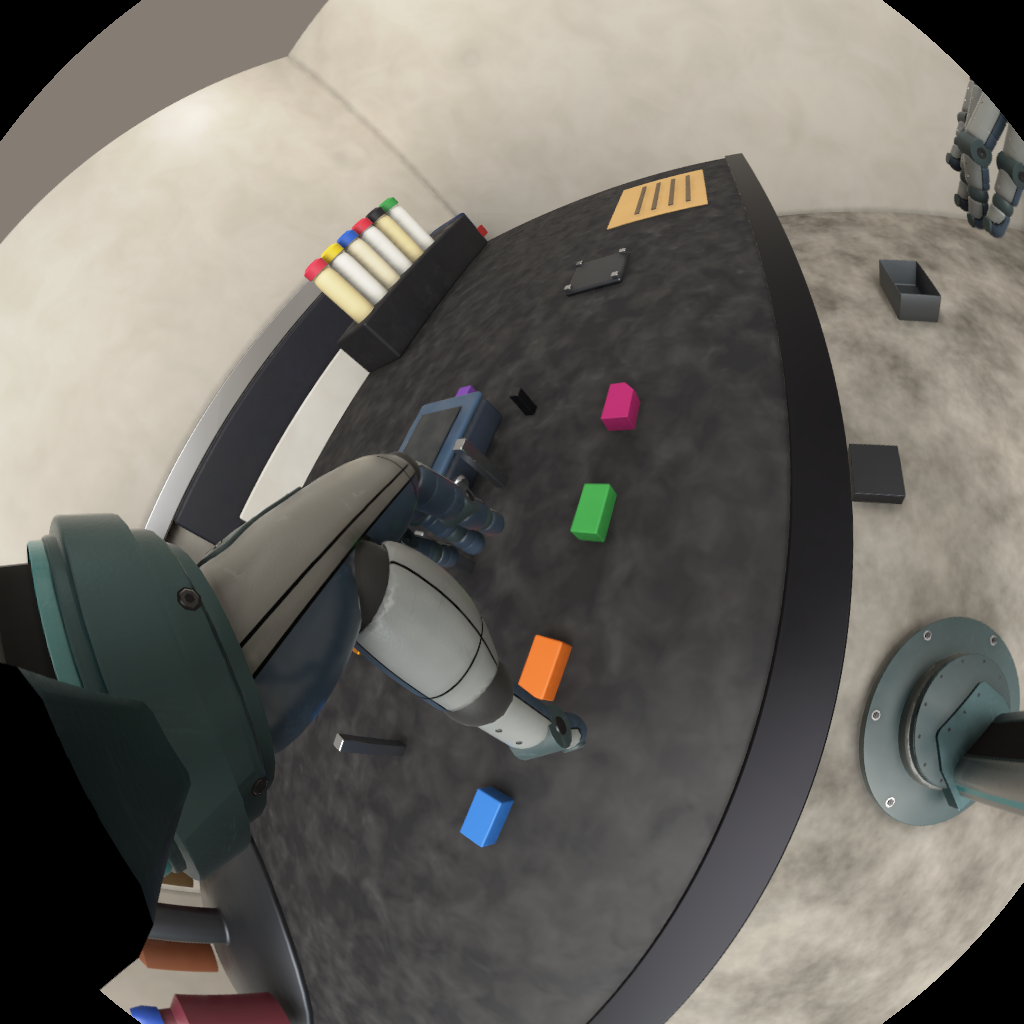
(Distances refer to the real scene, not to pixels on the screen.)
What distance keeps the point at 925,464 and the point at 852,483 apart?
31.9cm

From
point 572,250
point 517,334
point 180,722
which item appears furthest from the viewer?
point 572,250

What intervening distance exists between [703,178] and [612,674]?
44.89 inches

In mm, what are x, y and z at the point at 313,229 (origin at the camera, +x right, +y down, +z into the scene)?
(-1197, -1704, 1631)

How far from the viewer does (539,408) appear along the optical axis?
0.53 meters

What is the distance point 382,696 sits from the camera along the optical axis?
17.23 inches

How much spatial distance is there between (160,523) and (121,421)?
0.53 metres

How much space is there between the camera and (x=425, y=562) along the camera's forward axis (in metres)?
0.09

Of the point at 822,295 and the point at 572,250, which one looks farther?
the point at 822,295

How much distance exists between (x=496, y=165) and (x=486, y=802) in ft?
10.46

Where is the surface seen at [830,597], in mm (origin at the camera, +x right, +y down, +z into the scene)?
(243, 65, 214)

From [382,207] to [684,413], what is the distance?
48.38 inches

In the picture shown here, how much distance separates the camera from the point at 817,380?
289 millimetres

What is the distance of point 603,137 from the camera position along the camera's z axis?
1.52 meters

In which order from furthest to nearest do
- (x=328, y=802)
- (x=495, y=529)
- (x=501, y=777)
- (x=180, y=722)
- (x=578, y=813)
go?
(x=328, y=802) → (x=501, y=777) → (x=578, y=813) → (x=495, y=529) → (x=180, y=722)

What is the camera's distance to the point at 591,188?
1915 mm

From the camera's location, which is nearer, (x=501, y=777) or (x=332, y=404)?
(x=501, y=777)

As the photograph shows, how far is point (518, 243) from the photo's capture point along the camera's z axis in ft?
3.37

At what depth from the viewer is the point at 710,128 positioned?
1187 mm

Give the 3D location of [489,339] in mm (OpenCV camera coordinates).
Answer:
(-47, -361, 740)

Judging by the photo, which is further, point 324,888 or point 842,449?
point 324,888

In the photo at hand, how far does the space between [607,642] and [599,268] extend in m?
0.67

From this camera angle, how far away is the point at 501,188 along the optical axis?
2.10 metres
